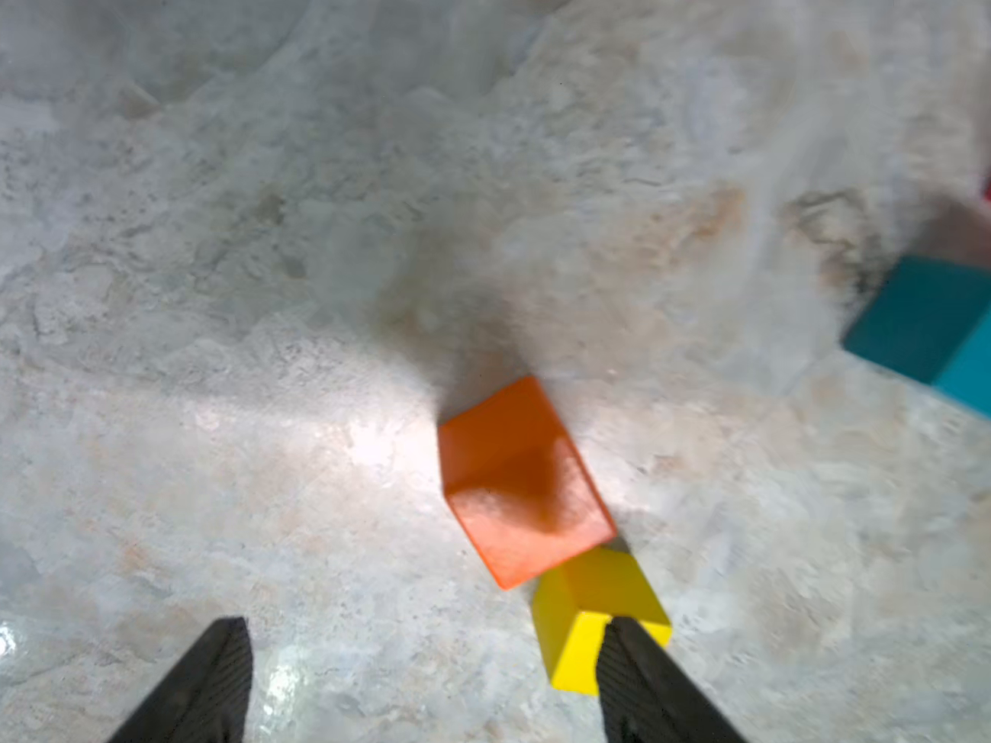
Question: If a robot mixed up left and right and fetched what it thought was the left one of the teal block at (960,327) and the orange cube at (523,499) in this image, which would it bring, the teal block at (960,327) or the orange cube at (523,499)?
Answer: the teal block

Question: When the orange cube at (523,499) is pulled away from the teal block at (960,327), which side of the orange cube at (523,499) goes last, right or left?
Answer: right

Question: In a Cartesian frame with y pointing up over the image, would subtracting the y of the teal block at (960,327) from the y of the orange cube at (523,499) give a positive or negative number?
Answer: negative

